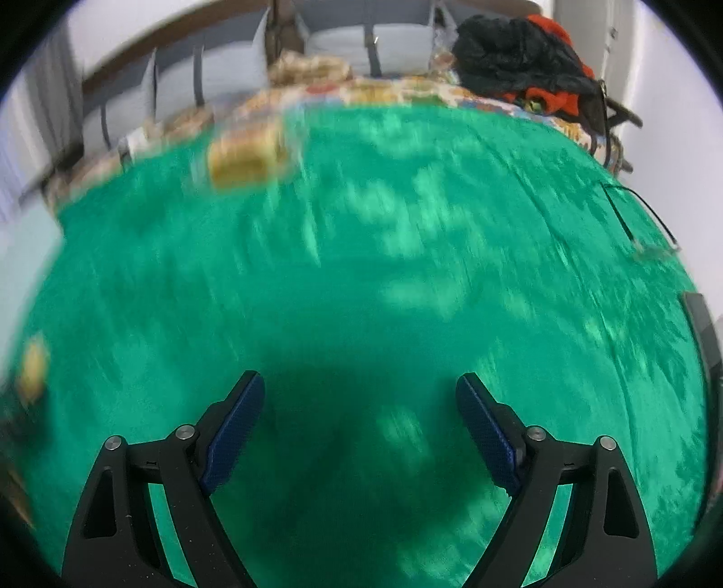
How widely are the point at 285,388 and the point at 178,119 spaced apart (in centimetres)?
120.0

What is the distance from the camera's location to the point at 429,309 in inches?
5.72

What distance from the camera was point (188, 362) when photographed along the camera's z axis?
13.4 centimetres

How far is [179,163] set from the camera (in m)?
0.30

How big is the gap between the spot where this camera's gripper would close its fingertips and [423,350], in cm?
3.3

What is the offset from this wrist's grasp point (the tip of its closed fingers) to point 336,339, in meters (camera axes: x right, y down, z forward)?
(-0.011, -0.016, 0.009)

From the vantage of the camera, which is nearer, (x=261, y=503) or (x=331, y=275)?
(x=261, y=503)

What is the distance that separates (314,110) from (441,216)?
0.31m

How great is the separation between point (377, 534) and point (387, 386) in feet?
0.23

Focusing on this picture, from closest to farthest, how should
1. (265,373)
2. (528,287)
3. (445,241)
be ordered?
(265,373), (528,287), (445,241)

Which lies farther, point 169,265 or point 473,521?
point 169,265

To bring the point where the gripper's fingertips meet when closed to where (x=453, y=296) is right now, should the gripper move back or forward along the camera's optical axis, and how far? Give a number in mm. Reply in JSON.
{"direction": "forward", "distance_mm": 20}

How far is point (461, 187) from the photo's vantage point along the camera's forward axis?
0.696 feet

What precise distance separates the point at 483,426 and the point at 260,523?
102mm

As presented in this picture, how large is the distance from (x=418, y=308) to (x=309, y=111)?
37.7cm

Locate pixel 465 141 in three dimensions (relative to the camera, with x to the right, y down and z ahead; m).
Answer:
(0.126, -0.186, 0.271)

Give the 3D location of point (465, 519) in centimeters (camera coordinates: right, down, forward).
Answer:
(4.6, 9.4, 8.5)

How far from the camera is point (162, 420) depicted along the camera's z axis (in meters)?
0.11

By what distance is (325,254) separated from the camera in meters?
0.17

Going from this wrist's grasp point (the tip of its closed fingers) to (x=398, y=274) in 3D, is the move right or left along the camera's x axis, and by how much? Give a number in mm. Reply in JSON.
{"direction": "right", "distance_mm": 23}

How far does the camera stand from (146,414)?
4.54 inches

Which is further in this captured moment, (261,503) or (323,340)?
(323,340)

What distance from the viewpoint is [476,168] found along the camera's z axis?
232mm

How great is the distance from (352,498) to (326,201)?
195 millimetres

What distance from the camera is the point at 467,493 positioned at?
3.61 inches

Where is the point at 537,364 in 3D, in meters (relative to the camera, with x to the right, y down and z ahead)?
(0.095, 0.034, 0.122)

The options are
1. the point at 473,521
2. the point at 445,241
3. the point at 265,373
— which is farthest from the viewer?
the point at 445,241
